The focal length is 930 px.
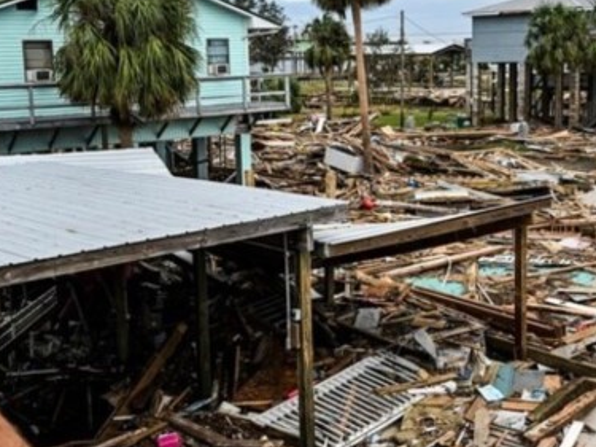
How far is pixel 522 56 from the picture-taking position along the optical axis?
146 feet

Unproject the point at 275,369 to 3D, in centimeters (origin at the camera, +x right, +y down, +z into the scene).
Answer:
(-27, 178, 1136)

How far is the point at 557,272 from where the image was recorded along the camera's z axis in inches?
676

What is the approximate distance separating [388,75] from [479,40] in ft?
79.6

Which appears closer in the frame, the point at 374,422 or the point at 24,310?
the point at 374,422

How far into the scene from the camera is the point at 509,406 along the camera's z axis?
10556mm

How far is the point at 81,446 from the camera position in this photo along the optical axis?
9700 mm

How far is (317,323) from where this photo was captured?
41.4 ft

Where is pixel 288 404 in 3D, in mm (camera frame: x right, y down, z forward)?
(-102, 2011, 10341)

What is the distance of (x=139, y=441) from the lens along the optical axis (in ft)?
31.8

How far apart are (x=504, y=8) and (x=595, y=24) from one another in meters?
12.9

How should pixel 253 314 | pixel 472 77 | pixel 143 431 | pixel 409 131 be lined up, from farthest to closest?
pixel 472 77, pixel 409 131, pixel 253 314, pixel 143 431

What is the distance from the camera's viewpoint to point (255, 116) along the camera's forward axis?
27.1 meters

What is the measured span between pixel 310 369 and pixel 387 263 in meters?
9.15

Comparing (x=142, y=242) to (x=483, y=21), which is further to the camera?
(x=483, y=21)

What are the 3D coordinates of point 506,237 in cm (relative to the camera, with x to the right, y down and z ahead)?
(455, 31, 2007)

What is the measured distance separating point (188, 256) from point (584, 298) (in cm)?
676

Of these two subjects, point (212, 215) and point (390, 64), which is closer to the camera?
point (212, 215)

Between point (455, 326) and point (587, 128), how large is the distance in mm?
31361

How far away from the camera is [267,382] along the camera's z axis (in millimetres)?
11131

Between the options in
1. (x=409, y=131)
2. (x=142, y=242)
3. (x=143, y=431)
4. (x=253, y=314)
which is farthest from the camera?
(x=409, y=131)

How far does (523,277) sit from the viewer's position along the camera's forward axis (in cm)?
1201

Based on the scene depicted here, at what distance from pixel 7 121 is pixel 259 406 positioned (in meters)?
14.1
